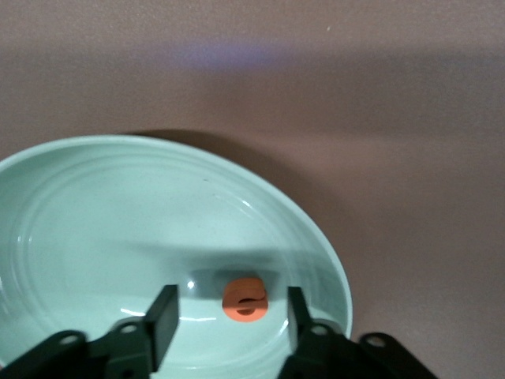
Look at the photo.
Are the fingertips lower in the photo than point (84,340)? No.
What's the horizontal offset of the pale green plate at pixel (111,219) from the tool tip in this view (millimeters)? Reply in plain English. Taken left-right from the claw, the pale green plate at pixel (111,219) is located 62 mm to the left.
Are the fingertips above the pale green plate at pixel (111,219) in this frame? No.
